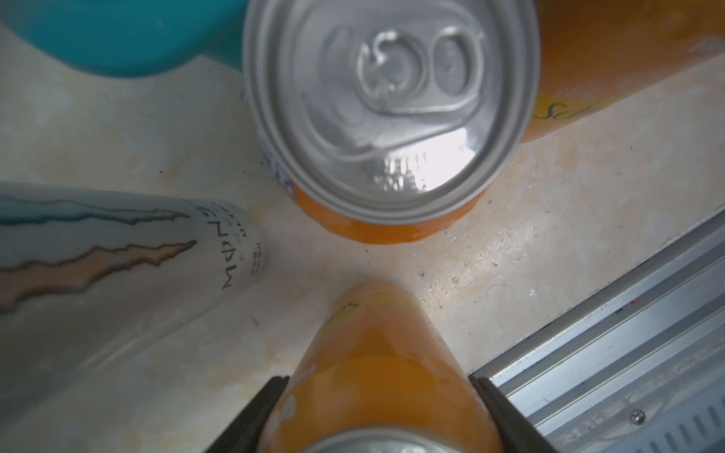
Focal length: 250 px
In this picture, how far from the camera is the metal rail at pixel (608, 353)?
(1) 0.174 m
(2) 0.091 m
(1)
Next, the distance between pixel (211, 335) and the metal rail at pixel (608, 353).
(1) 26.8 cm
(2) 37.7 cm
(1)
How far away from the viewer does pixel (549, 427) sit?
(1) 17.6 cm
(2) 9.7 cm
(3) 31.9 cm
(1)
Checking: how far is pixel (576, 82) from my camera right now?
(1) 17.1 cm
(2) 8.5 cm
(2)
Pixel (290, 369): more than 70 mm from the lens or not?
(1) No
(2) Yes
(2)
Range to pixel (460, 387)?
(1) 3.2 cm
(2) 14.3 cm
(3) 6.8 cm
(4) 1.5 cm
(3)
